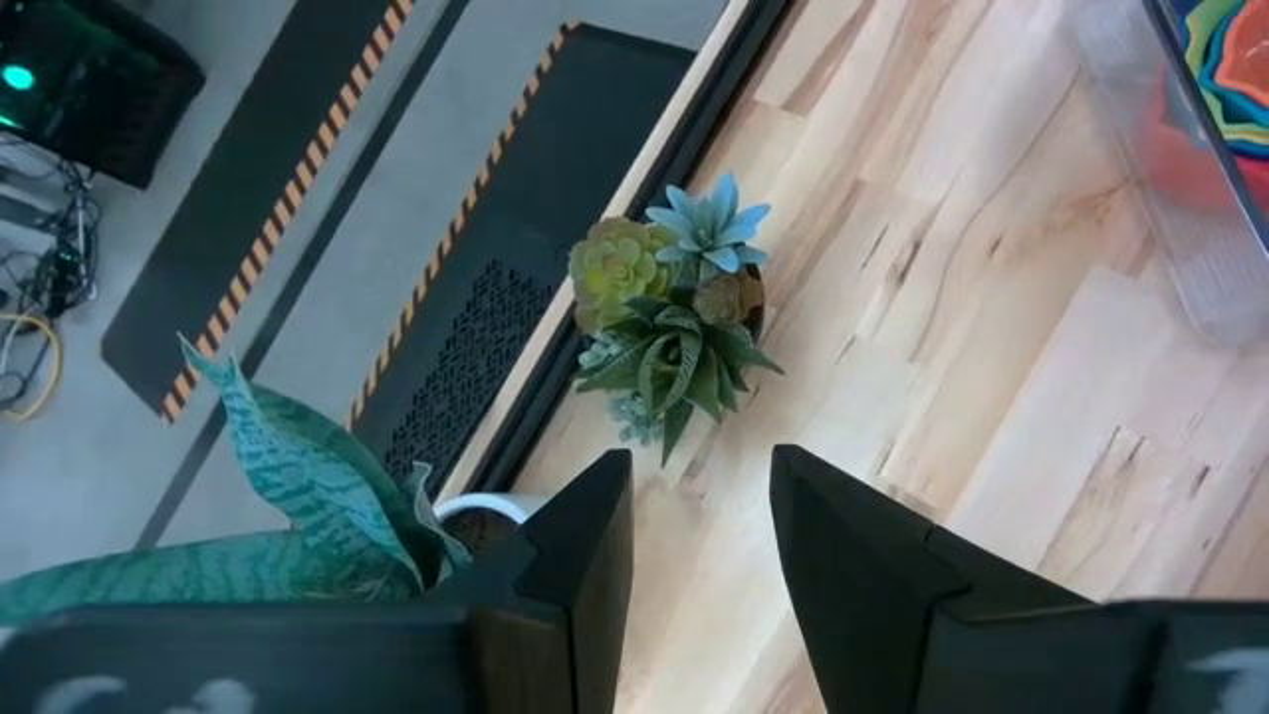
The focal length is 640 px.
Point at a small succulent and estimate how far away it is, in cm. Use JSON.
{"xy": [673, 316], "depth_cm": 28.9}
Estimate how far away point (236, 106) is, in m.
2.034
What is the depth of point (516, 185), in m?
1.482
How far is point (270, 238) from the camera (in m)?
1.821
